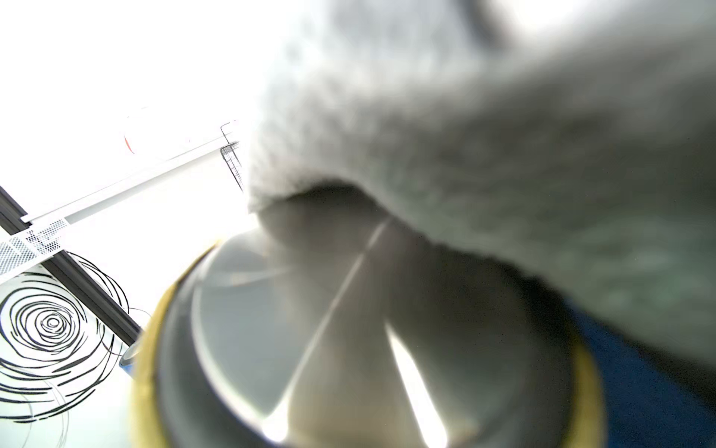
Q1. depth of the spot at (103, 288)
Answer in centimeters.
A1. 58

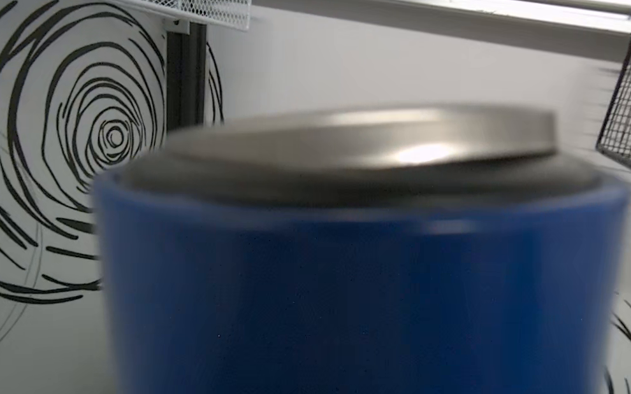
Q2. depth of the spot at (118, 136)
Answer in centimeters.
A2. 44

